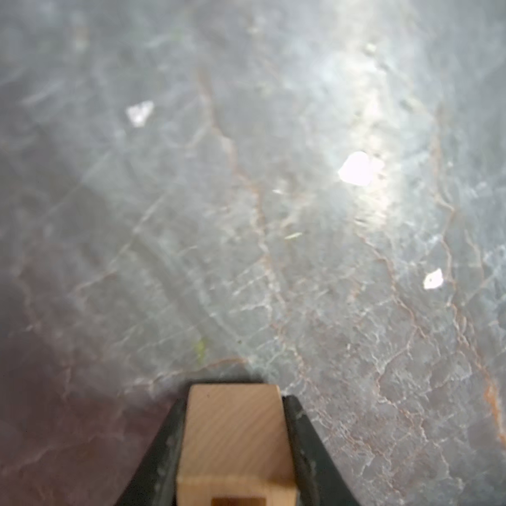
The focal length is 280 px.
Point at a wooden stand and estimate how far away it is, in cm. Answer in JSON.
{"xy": [236, 469], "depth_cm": 7.2}
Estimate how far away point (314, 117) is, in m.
0.075
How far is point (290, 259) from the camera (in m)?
0.088
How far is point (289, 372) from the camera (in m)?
0.103
